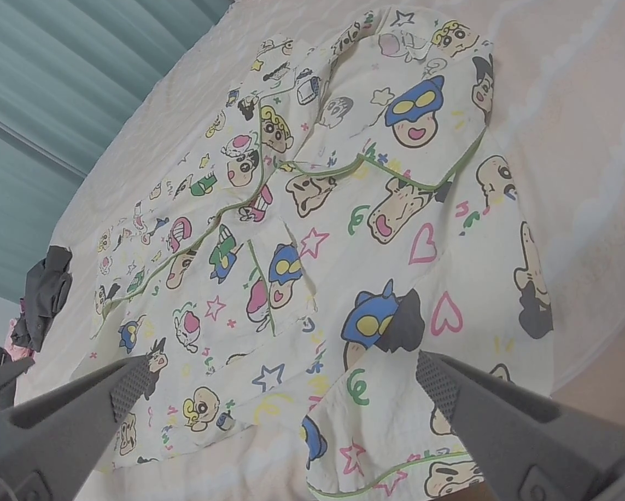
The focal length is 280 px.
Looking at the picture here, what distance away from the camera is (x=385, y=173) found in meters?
0.180

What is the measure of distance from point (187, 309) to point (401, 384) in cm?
20.3

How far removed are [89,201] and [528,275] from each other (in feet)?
3.706

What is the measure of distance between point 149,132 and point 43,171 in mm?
1295

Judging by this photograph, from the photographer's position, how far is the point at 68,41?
2.803 ft

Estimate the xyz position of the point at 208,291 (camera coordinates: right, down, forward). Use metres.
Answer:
(-0.096, 0.039, 0.251)

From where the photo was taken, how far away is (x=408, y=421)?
141 millimetres

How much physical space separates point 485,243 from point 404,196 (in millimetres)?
55

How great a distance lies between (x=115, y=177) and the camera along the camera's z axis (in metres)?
0.682

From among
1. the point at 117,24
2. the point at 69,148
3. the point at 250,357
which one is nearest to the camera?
the point at 250,357

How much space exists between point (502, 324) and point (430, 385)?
0.227 feet

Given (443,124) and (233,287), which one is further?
(233,287)

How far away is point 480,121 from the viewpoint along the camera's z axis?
0.160m

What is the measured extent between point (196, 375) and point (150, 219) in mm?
266

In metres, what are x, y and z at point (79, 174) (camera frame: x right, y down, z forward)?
(-1.429, -0.440, 1.343)

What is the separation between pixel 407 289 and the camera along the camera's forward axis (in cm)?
14.9

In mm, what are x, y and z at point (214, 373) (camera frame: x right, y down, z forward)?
(-75, 98, 206)

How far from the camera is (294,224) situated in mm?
220

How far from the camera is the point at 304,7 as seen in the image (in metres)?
0.425

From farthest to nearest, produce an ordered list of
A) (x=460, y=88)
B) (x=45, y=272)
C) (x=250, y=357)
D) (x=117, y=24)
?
(x=117, y=24)
(x=45, y=272)
(x=250, y=357)
(x=460, y=88)

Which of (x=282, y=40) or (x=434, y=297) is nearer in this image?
(x=434, y=297)

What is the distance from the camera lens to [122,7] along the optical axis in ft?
2.905

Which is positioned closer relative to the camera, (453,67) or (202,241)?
(453,67)
